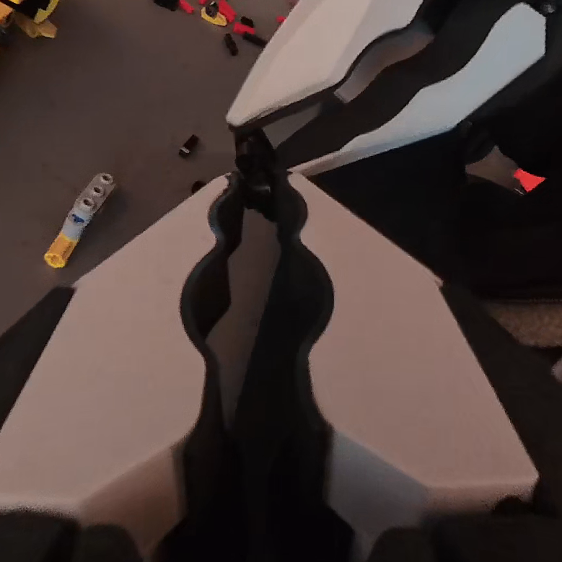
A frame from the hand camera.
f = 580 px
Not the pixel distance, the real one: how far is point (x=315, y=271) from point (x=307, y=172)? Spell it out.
Sixty-three millimetres.
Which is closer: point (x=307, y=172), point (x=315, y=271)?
Point (x=315, y=271).
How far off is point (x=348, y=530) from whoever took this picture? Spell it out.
One hundred eighty-three millimetres.
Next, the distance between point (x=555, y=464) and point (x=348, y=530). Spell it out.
One hundred twenty-four millimetres.
